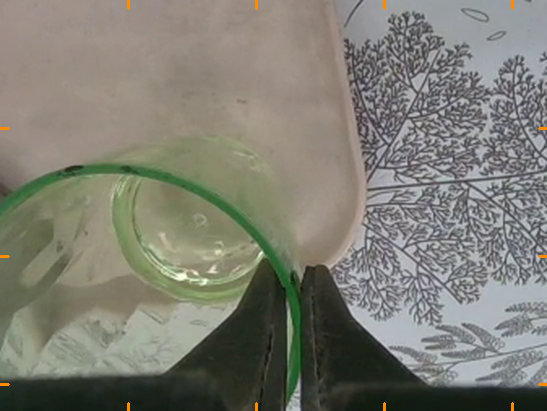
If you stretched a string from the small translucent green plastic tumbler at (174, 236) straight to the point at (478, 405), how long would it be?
17.4 cm
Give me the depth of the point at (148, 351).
16.8 cm
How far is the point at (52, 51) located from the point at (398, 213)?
12.8 cm
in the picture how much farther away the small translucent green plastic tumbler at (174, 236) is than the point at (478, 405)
16.9 cm
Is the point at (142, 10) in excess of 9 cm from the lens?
yes
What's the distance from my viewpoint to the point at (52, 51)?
21.3 cm
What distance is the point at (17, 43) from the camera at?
21.4 cm
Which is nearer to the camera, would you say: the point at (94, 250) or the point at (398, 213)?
the point at (94, 250)
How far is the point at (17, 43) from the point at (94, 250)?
8.3 cm
